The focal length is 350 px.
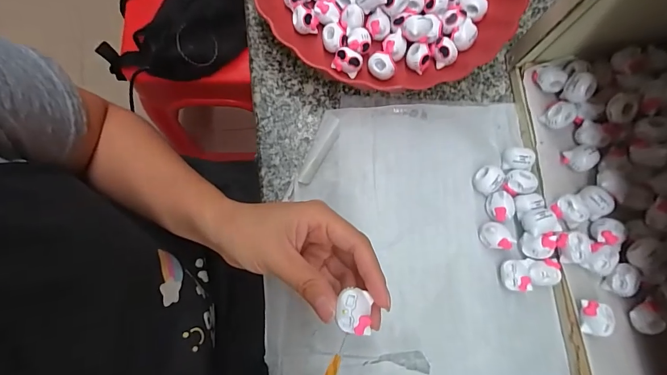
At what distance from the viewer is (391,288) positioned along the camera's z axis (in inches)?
11.46

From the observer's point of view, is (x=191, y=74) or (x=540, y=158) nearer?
(x=540, y=158)

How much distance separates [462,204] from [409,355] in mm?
134

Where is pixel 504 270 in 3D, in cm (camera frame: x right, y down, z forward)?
(14.0, 6.8, 28.8)

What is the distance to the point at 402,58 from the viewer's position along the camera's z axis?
1.084 ft

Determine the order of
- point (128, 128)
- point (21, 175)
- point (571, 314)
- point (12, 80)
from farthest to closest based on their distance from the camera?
point (128, 128)
point (571, 314)
point (12, 80)
point (21, 175)

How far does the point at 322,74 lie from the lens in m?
0.333

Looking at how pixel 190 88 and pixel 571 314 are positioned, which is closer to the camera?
pixel 571 314

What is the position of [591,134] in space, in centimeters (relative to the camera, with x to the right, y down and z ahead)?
(21.6, -4.5, 29.5)

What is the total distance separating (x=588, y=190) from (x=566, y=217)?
0.102 ft

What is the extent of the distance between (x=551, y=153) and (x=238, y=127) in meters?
0.935

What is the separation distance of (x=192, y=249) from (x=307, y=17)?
0.776 ft

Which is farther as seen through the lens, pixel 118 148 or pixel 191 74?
pixel 191 74

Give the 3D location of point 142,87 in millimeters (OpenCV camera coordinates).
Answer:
(-331, -173, 607)

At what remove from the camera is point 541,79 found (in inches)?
12.06

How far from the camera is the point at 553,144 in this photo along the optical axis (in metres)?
0.306

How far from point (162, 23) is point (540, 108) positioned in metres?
0.576

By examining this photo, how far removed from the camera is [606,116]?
0.963ft

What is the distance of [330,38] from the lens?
319 millimetres

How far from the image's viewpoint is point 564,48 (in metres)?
0.290

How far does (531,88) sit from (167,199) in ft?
1.059

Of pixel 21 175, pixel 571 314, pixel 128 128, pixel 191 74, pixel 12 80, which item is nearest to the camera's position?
pixel 21 175

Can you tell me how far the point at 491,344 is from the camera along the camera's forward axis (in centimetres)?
28.6
